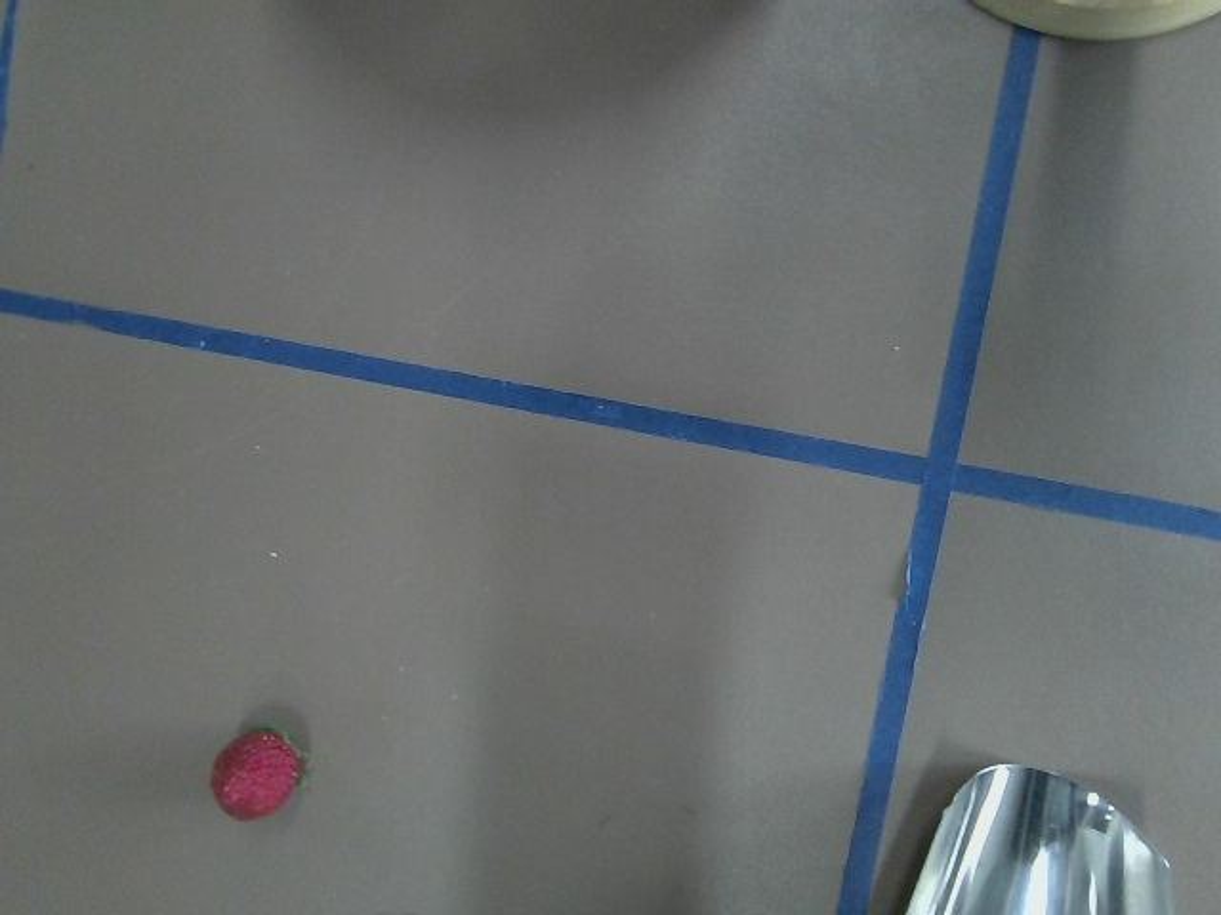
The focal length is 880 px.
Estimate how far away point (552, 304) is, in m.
0.329
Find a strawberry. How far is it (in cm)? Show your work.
Position in the image: (260, 767)
Edges: (230, 745), (283, 805)
Apparent size = sqrt((283 - 230)**2 + (805 - 745)**2) = 80 px
Physical size ~ 3.0 cm
Distance = focal length * physical size / apparent size = 880 * 3.0 / 80 = 33.0 cm
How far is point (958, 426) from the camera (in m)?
0.308
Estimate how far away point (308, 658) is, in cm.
34.4
